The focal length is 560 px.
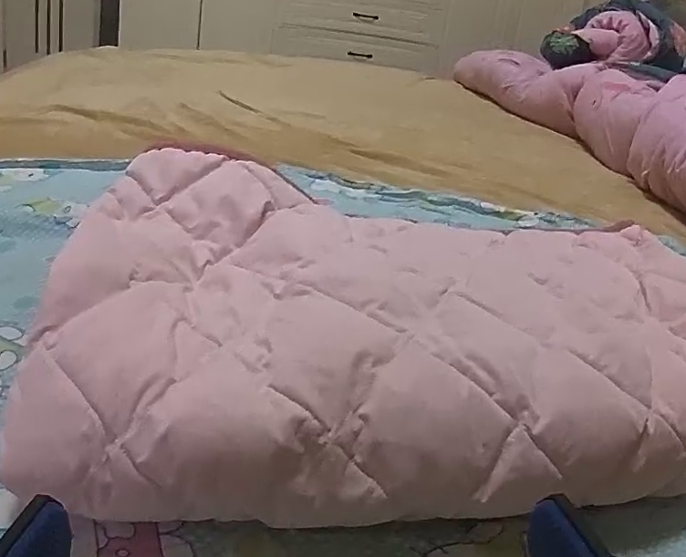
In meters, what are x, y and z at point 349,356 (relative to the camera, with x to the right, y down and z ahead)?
(0.003, 0.038, 0.275)

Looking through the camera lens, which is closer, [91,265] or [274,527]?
[274,527]

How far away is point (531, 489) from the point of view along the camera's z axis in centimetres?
27.1

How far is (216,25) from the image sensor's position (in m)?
2.48

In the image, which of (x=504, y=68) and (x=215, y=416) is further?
(x=504, y=68)

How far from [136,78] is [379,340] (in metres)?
1.21

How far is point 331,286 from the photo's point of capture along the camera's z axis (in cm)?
32.4

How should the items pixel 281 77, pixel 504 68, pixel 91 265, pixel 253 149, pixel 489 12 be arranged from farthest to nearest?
1. pixel 489 12
2. pixel 504 68
3. pixel 281 77
4. pixel 253 149
5. pixel 91 265

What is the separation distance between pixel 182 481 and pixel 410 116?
113.3cm

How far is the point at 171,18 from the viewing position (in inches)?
95.17

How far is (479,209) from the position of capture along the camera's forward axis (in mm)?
752

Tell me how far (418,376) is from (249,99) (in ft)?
3.30

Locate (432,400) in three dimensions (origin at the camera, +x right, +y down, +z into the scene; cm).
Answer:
(4.4, 5.9, 26.8)

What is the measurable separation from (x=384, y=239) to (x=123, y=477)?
0.801 feet

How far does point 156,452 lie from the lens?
0.763ft

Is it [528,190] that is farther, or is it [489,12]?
[489,12]

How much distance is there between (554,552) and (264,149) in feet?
2.56

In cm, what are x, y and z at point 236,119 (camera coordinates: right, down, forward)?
(-18.2, -28.3, 95.3)

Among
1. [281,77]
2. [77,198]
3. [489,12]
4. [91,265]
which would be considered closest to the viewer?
[91,265]

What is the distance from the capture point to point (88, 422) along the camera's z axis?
23.4 cm

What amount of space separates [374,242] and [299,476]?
186 millimetres

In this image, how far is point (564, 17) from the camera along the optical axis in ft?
8.77

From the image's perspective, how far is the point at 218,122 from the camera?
926 millimetres
